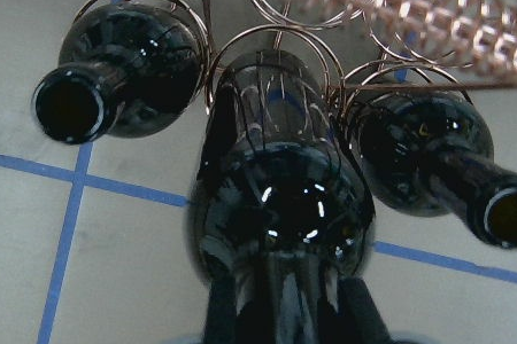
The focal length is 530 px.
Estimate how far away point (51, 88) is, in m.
0.176
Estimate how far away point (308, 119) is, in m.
0.207
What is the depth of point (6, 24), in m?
0.419
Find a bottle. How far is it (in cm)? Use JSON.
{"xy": [125, 79], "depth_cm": 20.4}
